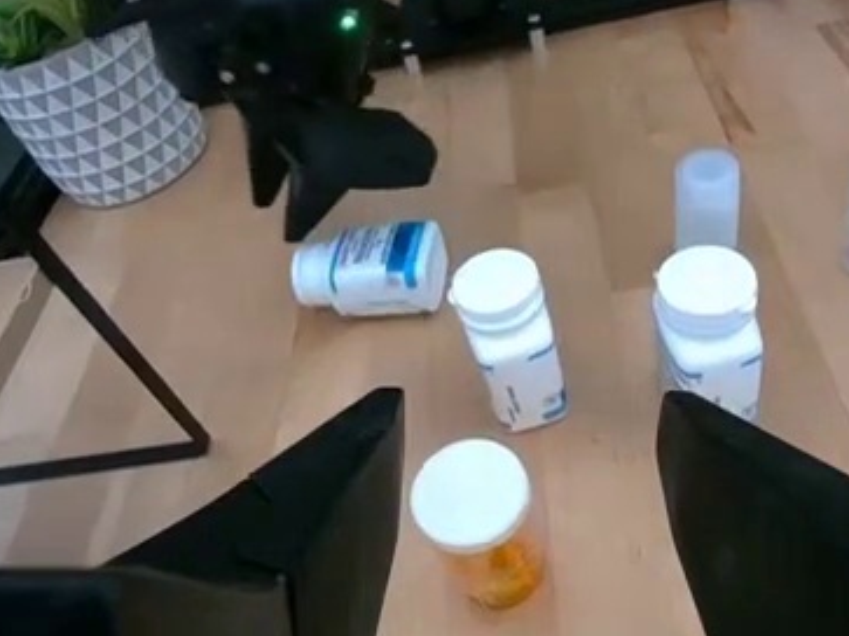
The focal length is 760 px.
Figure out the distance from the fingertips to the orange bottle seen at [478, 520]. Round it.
Around 7in, I'd say.
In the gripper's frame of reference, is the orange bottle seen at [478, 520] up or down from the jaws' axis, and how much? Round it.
Move the gripper 5in down.
